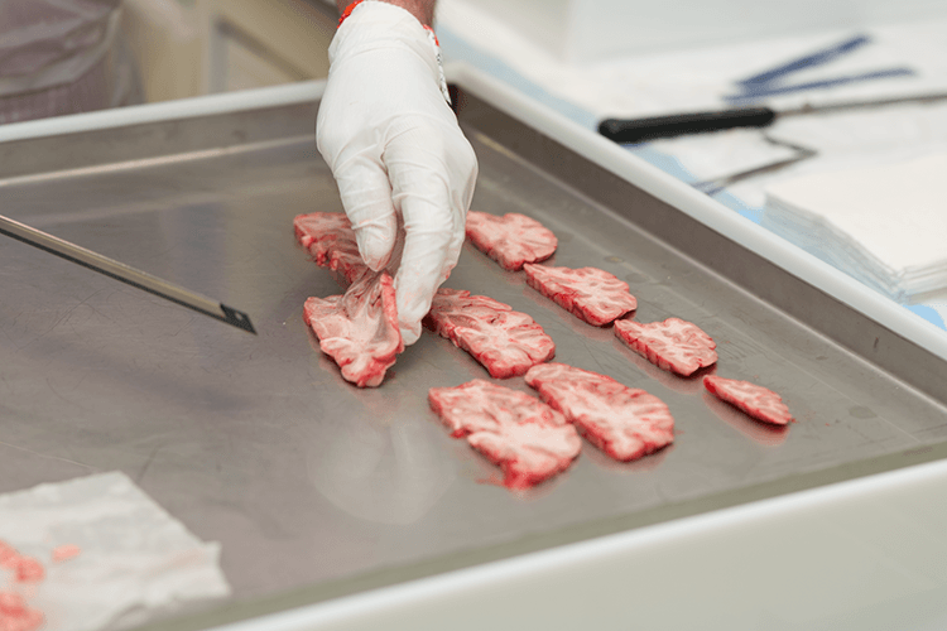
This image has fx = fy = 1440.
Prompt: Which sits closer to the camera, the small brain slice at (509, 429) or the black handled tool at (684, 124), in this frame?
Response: small brain slice

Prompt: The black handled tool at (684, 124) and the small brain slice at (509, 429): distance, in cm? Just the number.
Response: 40.9

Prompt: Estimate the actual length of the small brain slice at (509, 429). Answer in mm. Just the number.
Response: 77

